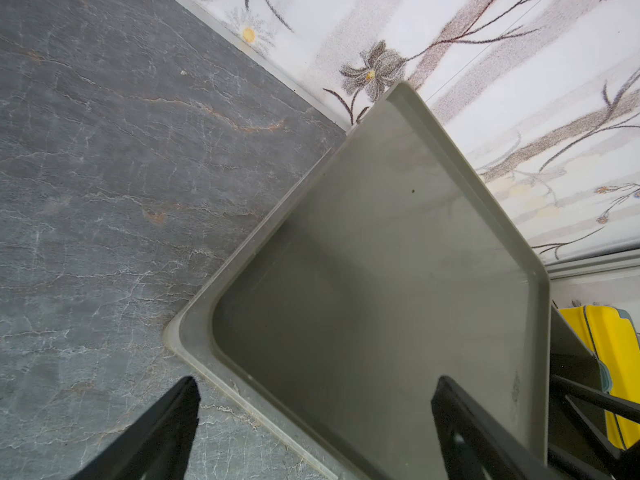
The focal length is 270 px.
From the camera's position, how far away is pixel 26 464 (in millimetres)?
188

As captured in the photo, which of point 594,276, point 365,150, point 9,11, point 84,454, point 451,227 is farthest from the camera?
point 594,276

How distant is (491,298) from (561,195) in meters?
0.56

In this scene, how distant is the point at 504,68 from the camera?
40.0 centimetres

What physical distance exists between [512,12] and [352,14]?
0.658 feet

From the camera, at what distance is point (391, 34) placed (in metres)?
0.39

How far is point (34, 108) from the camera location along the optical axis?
24.0 centimetres

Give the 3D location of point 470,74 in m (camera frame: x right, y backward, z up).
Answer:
(0.224, -0.412, 0.232)

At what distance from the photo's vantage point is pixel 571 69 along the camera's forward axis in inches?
15.21

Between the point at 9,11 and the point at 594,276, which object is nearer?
the point at 9,11

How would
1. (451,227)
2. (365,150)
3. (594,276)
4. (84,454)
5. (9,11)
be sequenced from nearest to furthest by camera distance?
(365,150)
(451,227)
(84,454)
(9,11)
(594,276)

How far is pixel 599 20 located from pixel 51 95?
61.5cm

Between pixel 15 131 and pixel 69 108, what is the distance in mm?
46

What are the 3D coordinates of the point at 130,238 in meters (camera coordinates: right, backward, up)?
(-0.181, -0.256, 0.002)

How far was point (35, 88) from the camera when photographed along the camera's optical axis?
0.801 ft

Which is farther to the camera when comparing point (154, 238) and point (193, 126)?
point (193, 126)

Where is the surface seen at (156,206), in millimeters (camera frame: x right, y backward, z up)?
(-168, -275, 32)

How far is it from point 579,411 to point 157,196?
0.41 metres

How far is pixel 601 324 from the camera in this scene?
19.01 inches

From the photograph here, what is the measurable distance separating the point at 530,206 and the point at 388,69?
1.424 feet

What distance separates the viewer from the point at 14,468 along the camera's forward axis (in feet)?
0.61

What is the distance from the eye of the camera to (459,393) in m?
0.08

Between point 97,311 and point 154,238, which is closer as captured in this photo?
point 97,311
